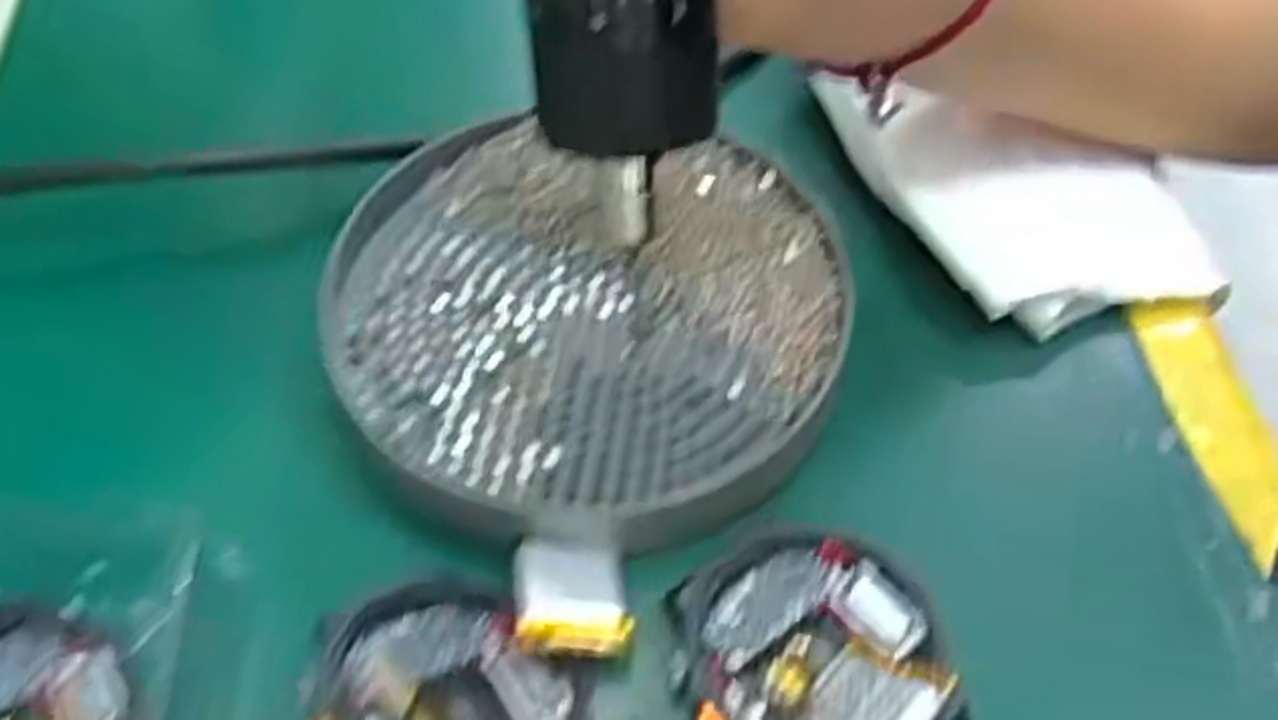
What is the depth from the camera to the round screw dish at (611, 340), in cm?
27.9
